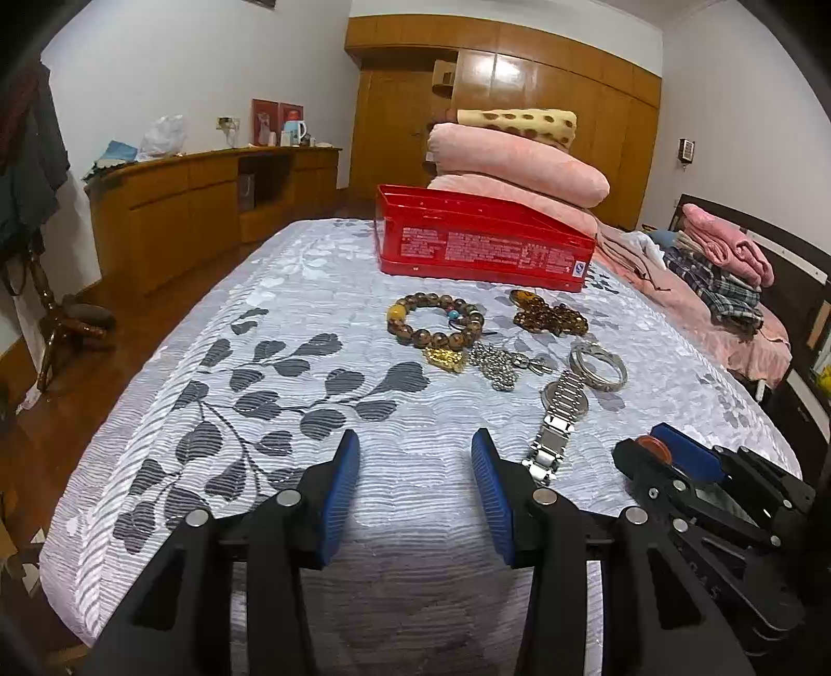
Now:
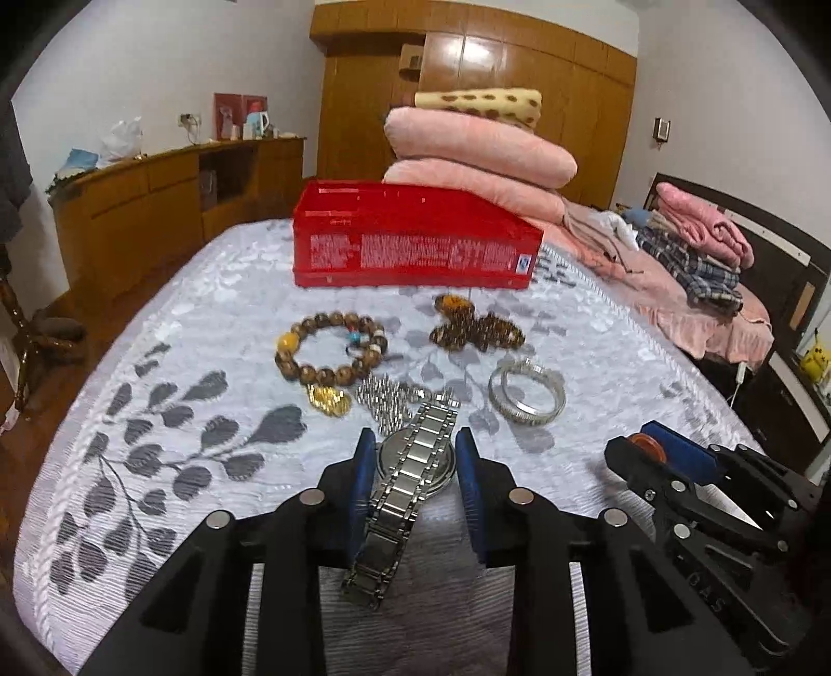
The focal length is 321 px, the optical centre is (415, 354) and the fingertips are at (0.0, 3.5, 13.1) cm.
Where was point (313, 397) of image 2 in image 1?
[431, 356]
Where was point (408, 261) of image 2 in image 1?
[486, 258]
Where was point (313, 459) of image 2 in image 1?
[442, 405]
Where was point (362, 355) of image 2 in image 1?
[466, 328]
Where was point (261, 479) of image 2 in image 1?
[398, 419]
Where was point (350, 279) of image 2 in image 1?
[434, 270]
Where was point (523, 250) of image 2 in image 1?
[579, 256]
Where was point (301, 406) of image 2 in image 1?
[421, 363]
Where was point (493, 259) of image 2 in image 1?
[555, 263]
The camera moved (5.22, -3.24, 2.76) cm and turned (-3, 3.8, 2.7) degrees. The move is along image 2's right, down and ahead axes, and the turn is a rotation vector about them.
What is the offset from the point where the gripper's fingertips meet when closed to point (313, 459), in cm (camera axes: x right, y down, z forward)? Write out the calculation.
Same point in image 1: (442, 405)
Lens distortion: too large to triangulate
Estimated depth ≈ 13.9 cm
Right of the camera ≈ -4.8 cm
Down from the camera ≈ 4.9 cm
From the fingertips = (right, down, depth) - fingertips = (-4.8, 4.9, 13.9) - (0.0, 3.5, 13.1) = (-4.8, 1.4, 0.8) cm
Would the fingertips close on that exact spot? maybe
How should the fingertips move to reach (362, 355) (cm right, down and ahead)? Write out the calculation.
Same point in image 1: (466, 328)
Lens distortion: small
With the camera's turn undone = (466, 328) rotated by (3, -3.8, -2.7) degrees = (443, 309)
Disparity in x = 443 - 362 = 81 px
Pixels from centre = 443 - 415 = 28 px
Depth = (focal length * move right - pixels from centre * move ahead) / disparity = (321 * 5.22 - 28 * 2.76) / 81 = (1675.62 - 77.28) / 81 = 1598.34 / 81 = 19.7 cm
Right of the camera = (x - centre x) * depth / focal length = (362 - 415) * 19.7 / 321 = -3.3 cm
Down from the camera = (y - centre y) * depth / focal length = (355 - 354) * 19.7 / 321 = 0.1 cm
From the fingertips = (right, down, depth) - fingertips = (-3.3, 0.1, 19.7) - (0.0, 3.5, 13.1) = (-3.3, -3.4, 6.6) cm
Would the fingertips close on that exact spot? no
